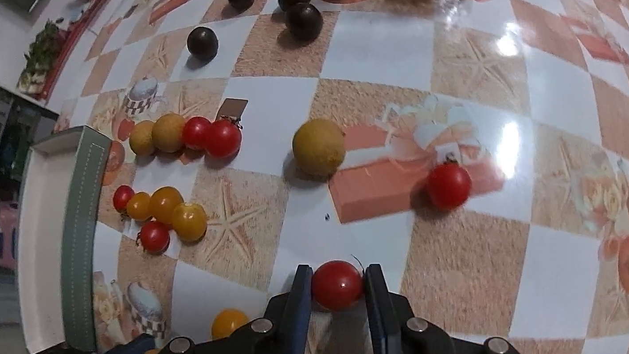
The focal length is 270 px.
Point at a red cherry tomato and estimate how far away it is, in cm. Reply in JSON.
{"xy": [337, 285], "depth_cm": 10.8}
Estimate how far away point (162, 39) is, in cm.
19.0
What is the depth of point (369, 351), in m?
0.126
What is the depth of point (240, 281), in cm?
14.1
